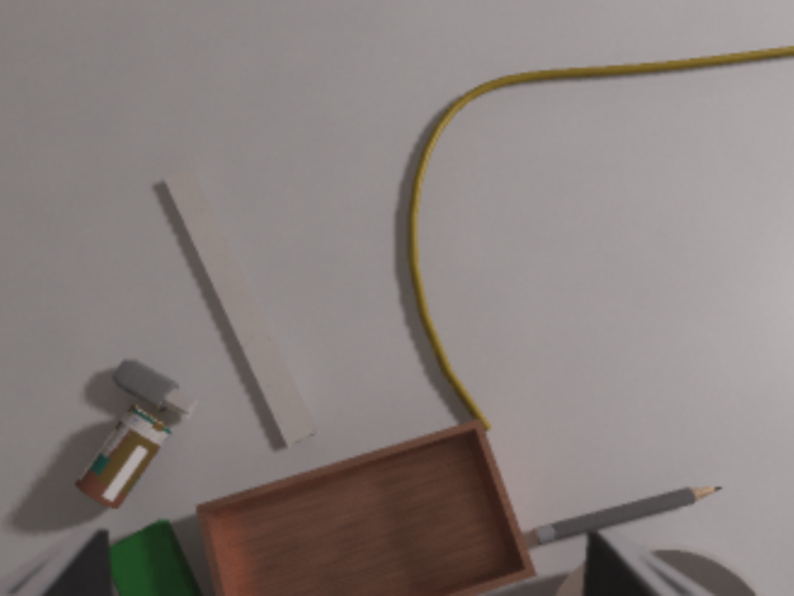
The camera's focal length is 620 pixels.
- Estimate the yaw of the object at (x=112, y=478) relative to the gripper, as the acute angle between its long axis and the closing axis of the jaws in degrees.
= 58
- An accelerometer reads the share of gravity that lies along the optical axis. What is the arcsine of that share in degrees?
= 69
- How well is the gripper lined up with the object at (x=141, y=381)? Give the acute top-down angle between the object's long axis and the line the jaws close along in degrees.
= 28
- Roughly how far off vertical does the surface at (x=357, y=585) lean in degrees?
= 90
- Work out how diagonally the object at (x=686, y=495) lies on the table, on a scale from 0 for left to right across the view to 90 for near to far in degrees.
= 15
